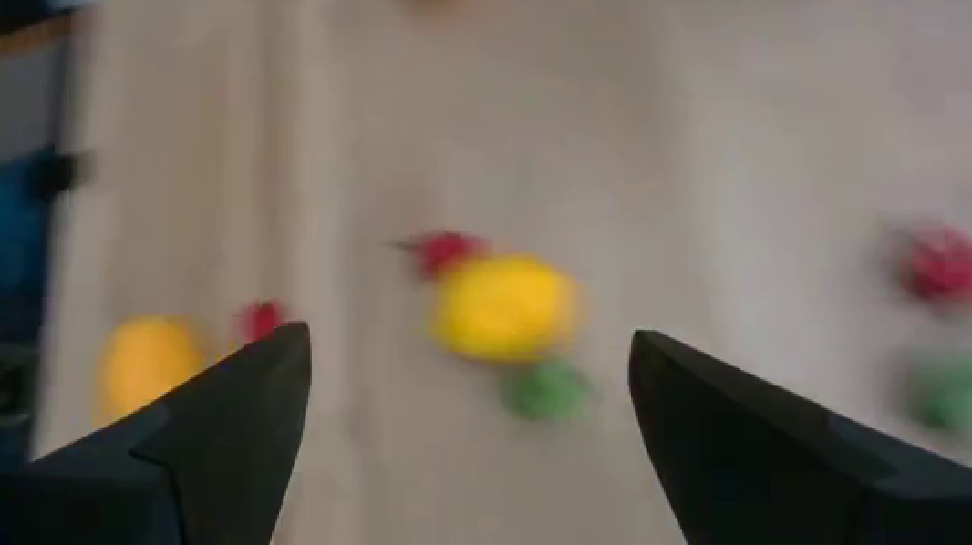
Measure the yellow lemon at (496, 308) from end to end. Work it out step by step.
Real size ≈ 6.4 cm
Endpoints: (436, 308), (573, 308)
Size in the image = 573 - 436 = 137 px
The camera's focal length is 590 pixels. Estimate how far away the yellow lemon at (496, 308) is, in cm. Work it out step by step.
Distance from the camera = focal length · real size / size in the image = 590 · 6.4 / 137 = 27.6 cm
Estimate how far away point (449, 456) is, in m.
0.306
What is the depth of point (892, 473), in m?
0.061
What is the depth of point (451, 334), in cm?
28.3
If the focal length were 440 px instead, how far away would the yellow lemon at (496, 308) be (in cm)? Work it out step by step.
Distance from the camera = focal length · real size / size in the image = 440 · 6.4 / 137 = 20.6 cm
